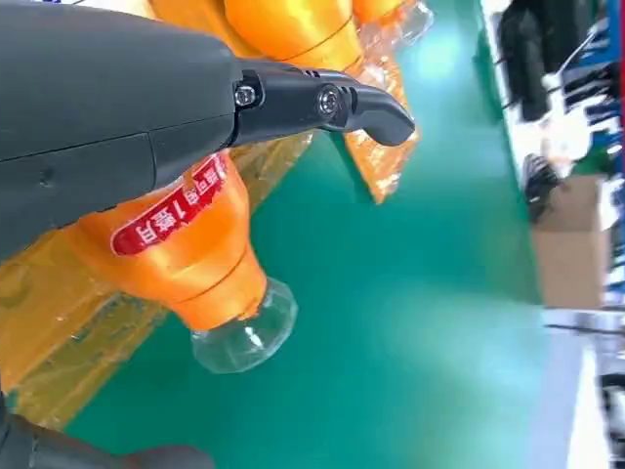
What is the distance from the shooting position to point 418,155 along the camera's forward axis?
339 mm

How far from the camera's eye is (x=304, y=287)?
24.4 centimetres

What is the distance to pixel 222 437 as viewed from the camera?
0.202 meters

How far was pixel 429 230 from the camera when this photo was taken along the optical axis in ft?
1.176

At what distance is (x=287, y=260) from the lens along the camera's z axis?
233 millimetres
